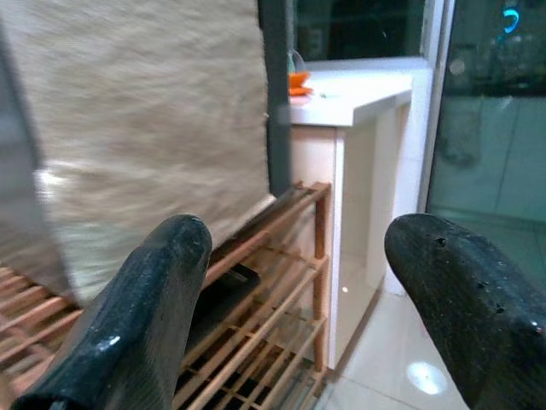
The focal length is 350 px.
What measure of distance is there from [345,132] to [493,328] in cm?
67.3

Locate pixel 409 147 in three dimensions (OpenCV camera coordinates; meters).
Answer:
(0.443, -0.171, 1.116)

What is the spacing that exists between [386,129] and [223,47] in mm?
654

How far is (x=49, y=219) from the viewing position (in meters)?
0.298

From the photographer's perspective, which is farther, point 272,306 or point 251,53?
point 272,306

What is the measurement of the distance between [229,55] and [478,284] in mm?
428

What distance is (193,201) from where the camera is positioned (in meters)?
0.406

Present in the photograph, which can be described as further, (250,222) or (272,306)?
(272,306)

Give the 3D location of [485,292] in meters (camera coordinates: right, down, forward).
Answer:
(0.039, 0.017, 0.063)

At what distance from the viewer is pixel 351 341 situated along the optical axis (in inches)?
43.41

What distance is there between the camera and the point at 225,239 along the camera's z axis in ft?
1.547

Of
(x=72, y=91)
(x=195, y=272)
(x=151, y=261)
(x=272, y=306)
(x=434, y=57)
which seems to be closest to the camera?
(x=151, y=261)

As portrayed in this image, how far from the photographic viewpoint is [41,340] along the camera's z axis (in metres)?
0.349

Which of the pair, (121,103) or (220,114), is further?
(220,114)

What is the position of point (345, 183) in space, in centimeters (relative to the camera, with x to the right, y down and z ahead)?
(16.1, -3.8, 76.4)

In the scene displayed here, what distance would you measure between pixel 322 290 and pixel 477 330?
807 millimetres

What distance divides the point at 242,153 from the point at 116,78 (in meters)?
0.202

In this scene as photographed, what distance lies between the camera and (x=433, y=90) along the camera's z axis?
106.7cm

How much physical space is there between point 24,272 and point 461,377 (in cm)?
49.0

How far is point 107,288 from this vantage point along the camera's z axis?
0.214 ft

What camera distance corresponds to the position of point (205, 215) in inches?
16.84

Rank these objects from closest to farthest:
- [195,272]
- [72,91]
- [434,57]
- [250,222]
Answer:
[195,272] → [72,91] → [250,222] → [434,57]

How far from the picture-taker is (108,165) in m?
0.318
